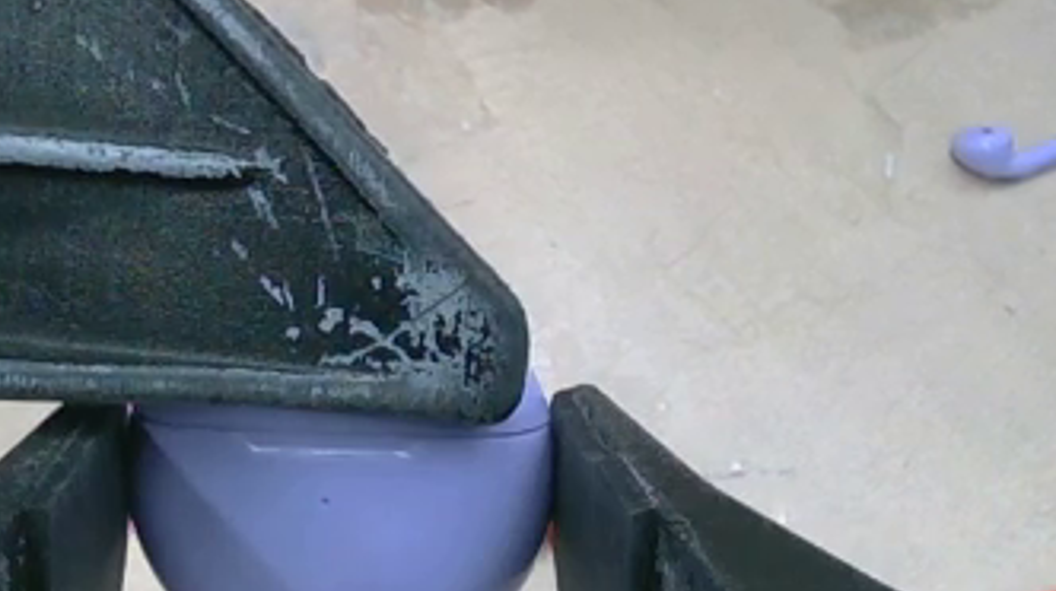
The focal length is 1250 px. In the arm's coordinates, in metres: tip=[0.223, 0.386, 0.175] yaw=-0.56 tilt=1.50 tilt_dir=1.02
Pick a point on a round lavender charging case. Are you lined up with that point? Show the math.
Round lavender charging case: pixel (335, 544)
Spot straight below the gripper: (342, 415)
Error right in the picture ≈ 0.000 m
Error up in the picture ≈ -0.019 m
Picture right, in the arm's axes = (cos(yaw), sin(yaw)) = (cos(-0.56), sin(-0.56)) = (0.847, -0.531)
Picture up, in the arm's axes = (-sin(yaw), cos(yaw)) = (0.531, 0.847)
Move = error right * picture right + error up * picture up = 0.000 * (0.847, -0.531) + (-0.019) * (0.531, 0.847) = (-0.010, -0.016) m
Goal = tip + move = (0.223, 0.386) + (-0.010, -0.016) = (0.213, 0.370) m
Length of the move = sqrt((-0.010)^2 + (-0.016)^2) = 0.019 m
Lined up (within 0.02 m)? 0.019 < 0.02, so yes
